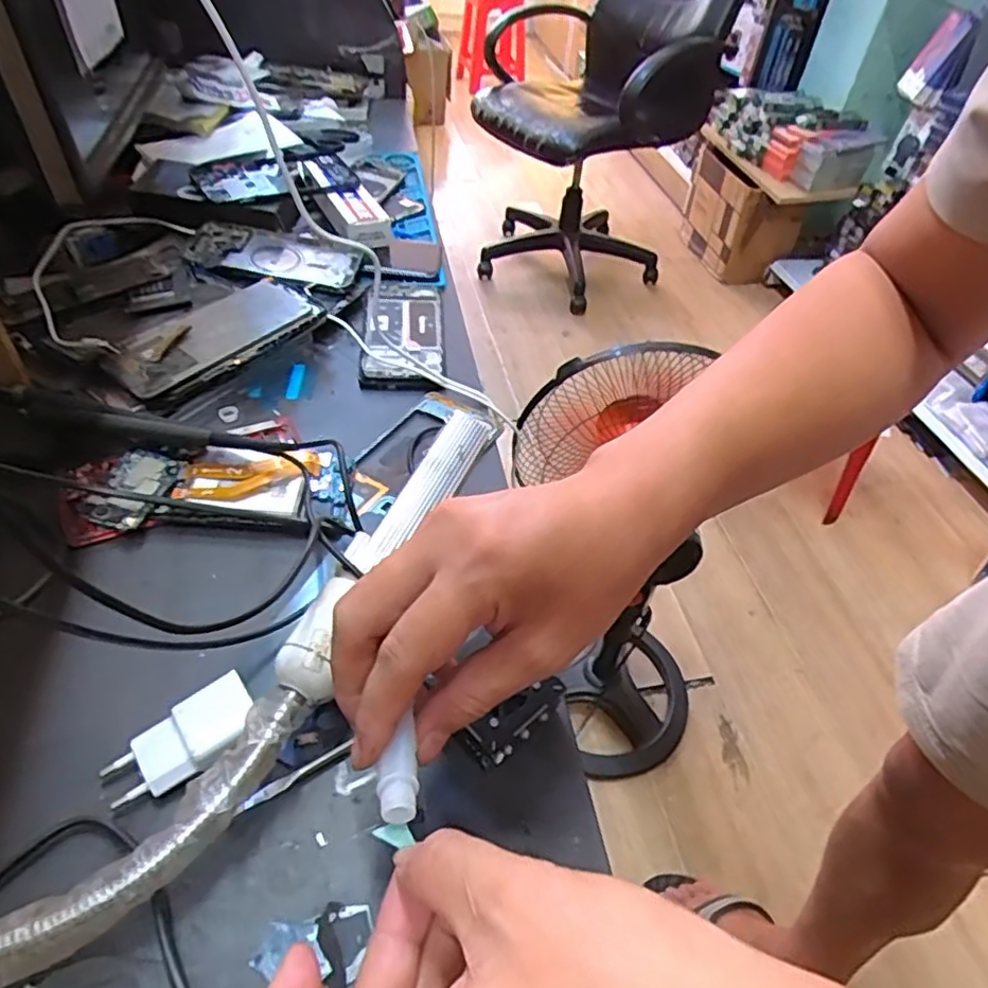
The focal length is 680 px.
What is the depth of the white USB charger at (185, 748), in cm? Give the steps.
Endpoints: (110, 806), (249, 695)
Actual span ≈ 8.8 cm
Apparent span = √((249 − 110)² + (806 − 695)²) = 178 px
Depth = focal length × actual span / apparent span = 680 × 8.8 / 178 = 33.6 cm
